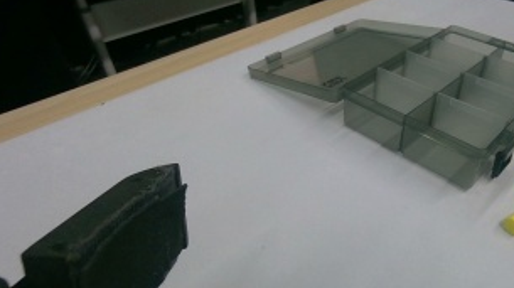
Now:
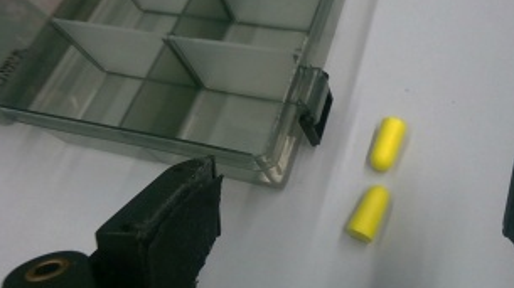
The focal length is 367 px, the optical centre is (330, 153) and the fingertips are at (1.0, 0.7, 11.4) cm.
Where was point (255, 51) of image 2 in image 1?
[484, 113]
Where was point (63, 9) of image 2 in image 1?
[381, 66]
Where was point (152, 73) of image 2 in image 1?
[416, 109]
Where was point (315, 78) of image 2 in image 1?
[512, 138]
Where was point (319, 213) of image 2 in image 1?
[485, 211]
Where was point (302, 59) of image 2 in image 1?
[509, 126]
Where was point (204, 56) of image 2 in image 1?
[450, 109]
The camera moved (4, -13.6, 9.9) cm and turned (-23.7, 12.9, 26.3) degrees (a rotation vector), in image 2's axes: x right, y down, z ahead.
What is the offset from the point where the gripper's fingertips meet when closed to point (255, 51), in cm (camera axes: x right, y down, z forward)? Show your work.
Same point in image 1: (484, 113)
Lens distortion: small
With the camera's turn undone = (484, 113) rotated by (23.7, -12.9, -26.3) degrees = (340, -102)
Disparity in y = -102 − 51 = -153 px
Pixels from centre = -102 − 153 = -255 px
Depth = (focal length × move down − pixels from centre × move ahead) ÷ disparity = (367 × (-13.6) − (-255) × 9.9) ÷ (-153) = (-4991.2 − (-2524.5)) ÷ (-153) = -2466.7 ÷ (-153) = 16.1 cm
Right of the camera = (x − centre x) × depth ÷ focal length = (255 − 330) × 16.1 ÷ 367 = -3.3 cm
Down from the camera = (y − centre y) × depth ÷ focal length = (51 − 153) × 16.1 ÷ 367 = -4.5 cm
From the fingertips = (right, down, depth) − fingertips = (-3.3, -4.5, 16.1) − (1.0, 0.7, 11.4) = (-4.3, -5.2, 4.7) cm
Between the fingers? no
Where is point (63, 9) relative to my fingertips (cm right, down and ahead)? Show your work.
Same point in image 1: (381, 66)
Lens distortion: small
With the camera's turn undone = (381, 66) rotated by (23.7, -12.9, -26.3) degrees = (207, -117)
Disparity in x = 207 − 63 = 144 px
Pixels from centre = 207 − 330 = -123 px
Depth = (focal length × move right − pixels from centre × move ahead) ÷ disparity = (367 × 4 − (-123) × 9.9) ÷ 144 = (1468 − (-1217.7)) ÷ 144 = 2685.7 ÷ 144 = 18.7 cm
Right of the camera ≈ -13.8 cm
Down from the camera ≈ -7.4 cm
From the fingertips = (right, down, depth) − fingertips = (-13.8, -7.4, 18.7) − (1.0, 0.7, 11.4) = (-14.8, -8.1, 7.3) cm
Between the fingers? no
